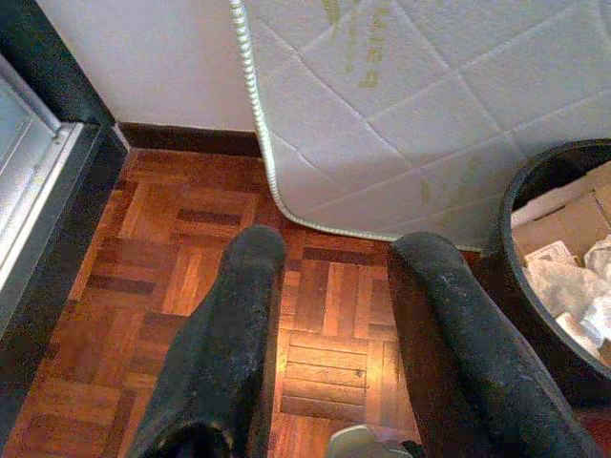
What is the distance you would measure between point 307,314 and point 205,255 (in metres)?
0.21

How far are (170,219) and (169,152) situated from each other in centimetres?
15.7

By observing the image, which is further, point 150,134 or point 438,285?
point 150,134

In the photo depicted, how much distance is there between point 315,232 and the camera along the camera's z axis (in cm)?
70.1

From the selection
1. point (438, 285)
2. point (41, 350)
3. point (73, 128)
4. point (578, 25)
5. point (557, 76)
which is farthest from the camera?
point (73, 128)

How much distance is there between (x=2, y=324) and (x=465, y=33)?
0.68m

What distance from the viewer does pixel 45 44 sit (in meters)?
0.56

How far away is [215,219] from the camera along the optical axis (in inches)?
28.53

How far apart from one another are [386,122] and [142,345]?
509mm

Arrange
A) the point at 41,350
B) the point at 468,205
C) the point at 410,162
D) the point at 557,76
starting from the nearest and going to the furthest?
the point at 557,76
the point at 410,162
the point at 468,205
the point at 41,350

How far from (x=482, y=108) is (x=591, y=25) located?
10.3cm

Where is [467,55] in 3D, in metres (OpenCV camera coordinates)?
(0.135, -0.147, 0.334)

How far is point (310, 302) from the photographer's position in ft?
2.13

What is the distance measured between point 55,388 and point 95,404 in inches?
2.80

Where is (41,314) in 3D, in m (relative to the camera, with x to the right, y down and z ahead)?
(-0.424, 0.138, 0.611)

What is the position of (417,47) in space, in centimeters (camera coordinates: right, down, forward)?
(9.2, -15.4, 33.4)

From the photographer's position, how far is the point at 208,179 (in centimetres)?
76.3

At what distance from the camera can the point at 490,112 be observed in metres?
0.39

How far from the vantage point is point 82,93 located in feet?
2.14

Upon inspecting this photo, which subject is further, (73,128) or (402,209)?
(73,128)

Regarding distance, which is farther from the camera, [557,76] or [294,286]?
[294,286]

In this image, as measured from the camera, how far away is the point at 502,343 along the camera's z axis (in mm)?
61

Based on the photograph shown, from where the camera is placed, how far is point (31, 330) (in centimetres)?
59.4
